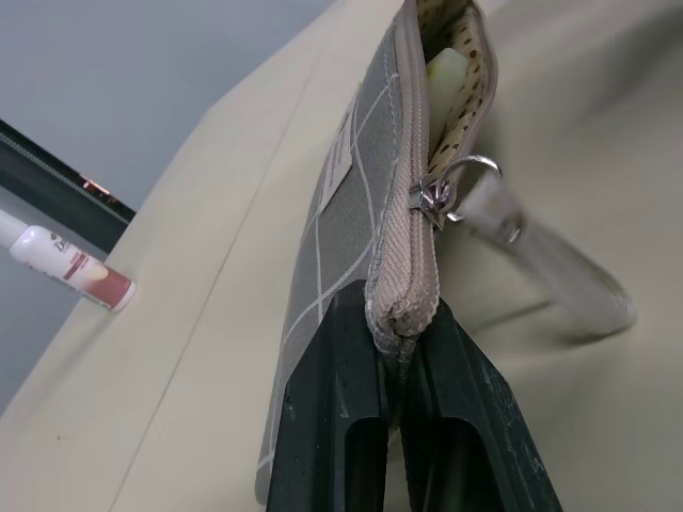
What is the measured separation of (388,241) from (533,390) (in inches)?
2.63

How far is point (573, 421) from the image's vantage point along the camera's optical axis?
0.100 metres

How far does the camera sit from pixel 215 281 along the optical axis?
31.8cm

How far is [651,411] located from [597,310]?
2.4cm

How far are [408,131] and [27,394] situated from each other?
1.918ft

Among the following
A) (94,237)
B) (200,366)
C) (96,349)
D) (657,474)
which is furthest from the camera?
(94,237)

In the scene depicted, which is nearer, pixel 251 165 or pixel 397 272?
pixel 397 272

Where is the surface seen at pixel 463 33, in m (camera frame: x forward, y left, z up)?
(0.147, -0.043, 0.078)

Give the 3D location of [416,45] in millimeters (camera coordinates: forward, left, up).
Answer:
(125, -22, 63)

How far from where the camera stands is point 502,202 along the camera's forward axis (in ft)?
0.266

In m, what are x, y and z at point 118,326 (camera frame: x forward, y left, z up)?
(0.415, 0.218, -0.069)

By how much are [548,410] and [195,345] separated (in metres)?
0.227

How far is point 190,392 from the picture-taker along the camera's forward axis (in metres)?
0.246

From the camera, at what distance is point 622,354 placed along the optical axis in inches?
4.02

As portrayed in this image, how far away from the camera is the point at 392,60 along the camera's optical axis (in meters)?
0.129

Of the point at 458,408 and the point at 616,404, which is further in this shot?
the point at 616,404

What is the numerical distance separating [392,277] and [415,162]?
33 mm

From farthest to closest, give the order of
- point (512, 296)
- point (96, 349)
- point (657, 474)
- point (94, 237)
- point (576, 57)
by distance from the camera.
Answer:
point (94, 237) > point (96, 349) > point (576, 57) > point (512, 296) > point (657, 474)

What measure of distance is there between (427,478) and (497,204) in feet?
0.164

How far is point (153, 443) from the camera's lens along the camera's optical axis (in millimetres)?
239

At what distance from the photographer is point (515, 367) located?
0.386 ft

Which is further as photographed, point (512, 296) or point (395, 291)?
point (512, 296)

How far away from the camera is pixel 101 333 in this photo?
0.442 meters
